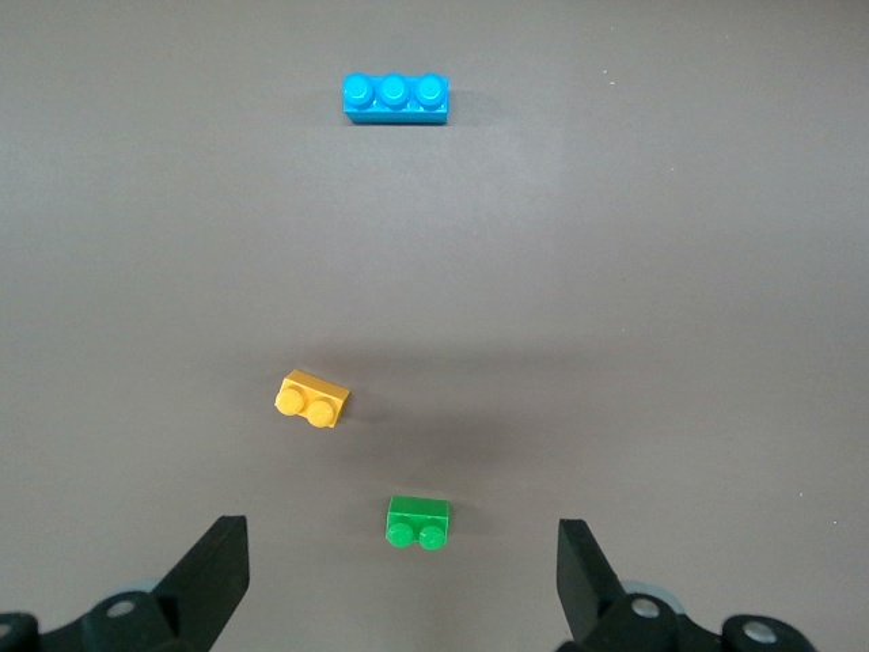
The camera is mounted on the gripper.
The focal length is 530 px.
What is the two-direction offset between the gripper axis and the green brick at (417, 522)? 0.012 m to the left; 0.163 m down.
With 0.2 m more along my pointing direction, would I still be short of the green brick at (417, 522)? yes
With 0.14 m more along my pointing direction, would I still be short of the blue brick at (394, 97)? yes
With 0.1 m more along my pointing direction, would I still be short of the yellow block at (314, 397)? yes
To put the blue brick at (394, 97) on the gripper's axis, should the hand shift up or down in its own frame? Up.
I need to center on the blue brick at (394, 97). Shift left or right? Left.
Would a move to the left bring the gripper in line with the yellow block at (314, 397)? yes
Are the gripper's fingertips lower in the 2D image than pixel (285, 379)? Yes.
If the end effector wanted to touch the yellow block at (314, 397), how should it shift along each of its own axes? 0.111 m to the left; 0.032 m down; 0.345 m forward.
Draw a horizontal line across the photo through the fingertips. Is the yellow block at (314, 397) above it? Yes.
